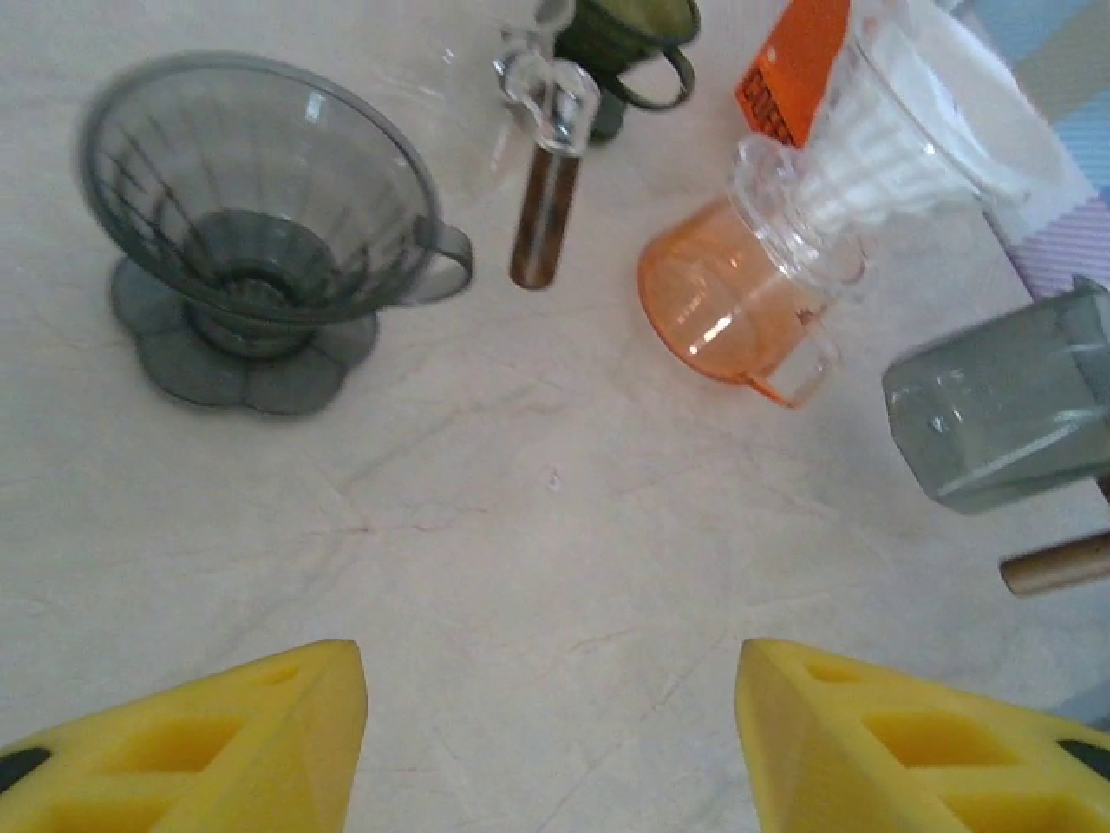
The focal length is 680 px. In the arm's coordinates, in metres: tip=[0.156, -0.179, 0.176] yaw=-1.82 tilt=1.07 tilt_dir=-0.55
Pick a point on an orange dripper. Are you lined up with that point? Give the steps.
Orange dripper: pixel (737, 313)
Spot straight below the gripper: (305, 762)
Error right in the image ~ 0.169 m
Error up in the image ~ 0.207 m
Image right, in the arm's axes = (cos(yaw), sin(yaw)) = (cos(-1.82), sin(-1.82)) = (-0.247, -0.969)
Image up, in the arm's axes = (-sin(yaw), cos(yaw)) = (0.969, -0.247)
Move = error right * image right + error up * image up = 0.169 * (-0.247, -0.969) + 0.207 * (0.969, -0.247) = (0.159, -0.215) m
New position = tip + move = (0.156, -0.179) + (0.159, -0.215) = (0.315, -0.394) m
Length of the move = sqrt(0.159**2 + (-0.215)**2) = 0.267 m
Lined up (within 0.02 m)? 0.267 >= 0.02, so no
